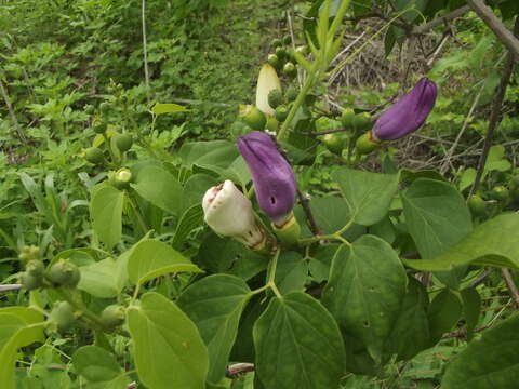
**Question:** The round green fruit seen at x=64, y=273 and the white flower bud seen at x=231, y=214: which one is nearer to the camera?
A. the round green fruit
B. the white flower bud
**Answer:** A. the round green fruit

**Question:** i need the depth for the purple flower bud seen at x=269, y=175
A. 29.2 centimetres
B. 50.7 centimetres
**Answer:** A. 29.2 centimetres

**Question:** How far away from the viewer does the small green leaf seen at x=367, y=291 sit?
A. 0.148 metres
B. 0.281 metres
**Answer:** B. 0.281 metres

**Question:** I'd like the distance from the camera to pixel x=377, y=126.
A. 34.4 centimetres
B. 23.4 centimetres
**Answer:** A. 34.4 centimetres

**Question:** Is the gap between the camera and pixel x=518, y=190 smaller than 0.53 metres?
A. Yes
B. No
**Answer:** A. Yes

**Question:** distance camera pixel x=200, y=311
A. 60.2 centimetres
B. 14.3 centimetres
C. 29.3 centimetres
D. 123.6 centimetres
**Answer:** C. 29.3 centimetres

